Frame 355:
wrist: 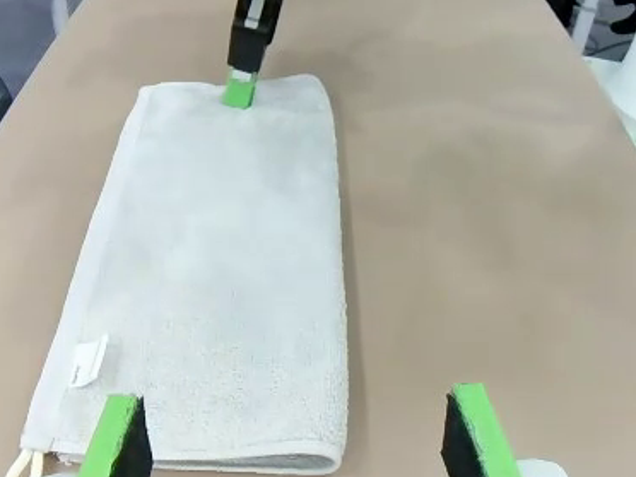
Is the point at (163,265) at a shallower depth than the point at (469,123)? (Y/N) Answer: Y
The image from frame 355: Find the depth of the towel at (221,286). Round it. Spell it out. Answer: Sixteen inches
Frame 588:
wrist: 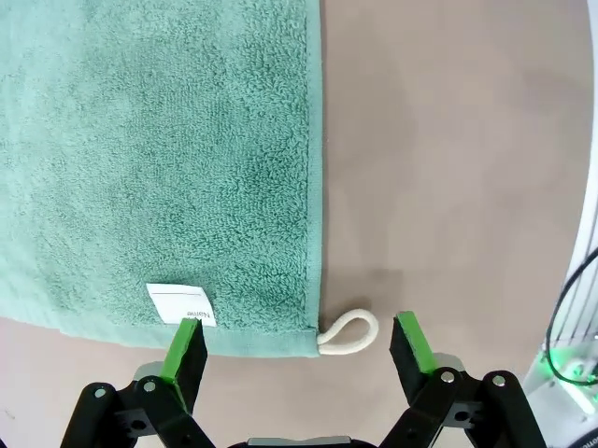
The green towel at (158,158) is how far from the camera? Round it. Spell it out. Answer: Six inches
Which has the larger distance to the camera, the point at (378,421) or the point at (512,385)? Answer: The point at (378,421)
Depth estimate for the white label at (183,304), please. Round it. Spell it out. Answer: Seven inches
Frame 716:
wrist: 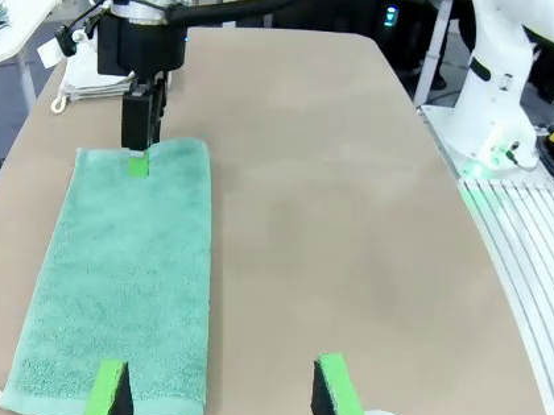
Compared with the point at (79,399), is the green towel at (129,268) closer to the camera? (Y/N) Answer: N
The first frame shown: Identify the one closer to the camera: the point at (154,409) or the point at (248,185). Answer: The point at (154,409)
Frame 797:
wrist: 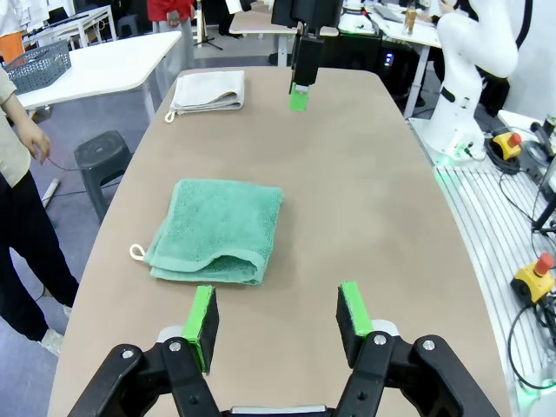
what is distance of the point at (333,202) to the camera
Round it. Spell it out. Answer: Twenty inches
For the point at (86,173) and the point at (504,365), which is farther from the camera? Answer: The point at (86,173)
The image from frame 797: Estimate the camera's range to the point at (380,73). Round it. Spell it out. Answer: Ninety-nine inches
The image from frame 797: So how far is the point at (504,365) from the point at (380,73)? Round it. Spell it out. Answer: One hundred three inches
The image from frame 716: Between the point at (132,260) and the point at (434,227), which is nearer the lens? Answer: The point at (132,260)
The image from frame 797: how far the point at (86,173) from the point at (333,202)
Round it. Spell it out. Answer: Fifty-one inches
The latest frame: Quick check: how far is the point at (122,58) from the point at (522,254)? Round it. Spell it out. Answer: Fifty-eight inches
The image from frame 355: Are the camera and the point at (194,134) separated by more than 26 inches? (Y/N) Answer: N
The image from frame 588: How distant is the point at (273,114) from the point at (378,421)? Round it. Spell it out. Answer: Eight inches
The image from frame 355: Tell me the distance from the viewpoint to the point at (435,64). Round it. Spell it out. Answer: Twenty-four inches
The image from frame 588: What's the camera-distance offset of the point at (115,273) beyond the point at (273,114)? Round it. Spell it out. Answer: One inch
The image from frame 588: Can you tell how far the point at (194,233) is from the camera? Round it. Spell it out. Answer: Six inches
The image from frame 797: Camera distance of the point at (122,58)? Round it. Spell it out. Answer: Forty inches
